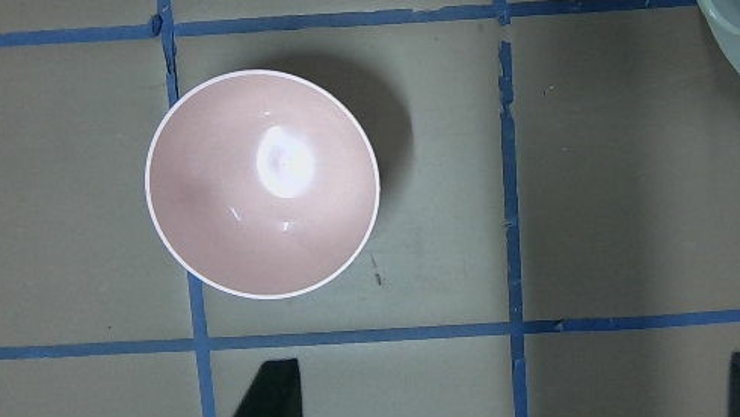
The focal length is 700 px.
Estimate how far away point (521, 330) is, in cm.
52.5
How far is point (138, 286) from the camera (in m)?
0.521
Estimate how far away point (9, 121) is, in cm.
50.3
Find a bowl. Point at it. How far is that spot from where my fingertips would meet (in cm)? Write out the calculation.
Where the fingertips would meet: at (509, 374), depth ~ 16.0 cm
Bowl: at (262, 166), depth ~ 50.3 cm
Forward = object depth - fingertip depth = 50.3 - 16.0 = 34.3 cm
Right of the fingertips ~ -15.3 cm
Down from the fingertips ~ -2.4 cm
Straight-line distance = sqrt(forward**2 + right**2 + down**2) = sqrt(34.3**2 + (-15.3)**2 + (-2.4)**2) = 37.6 cm
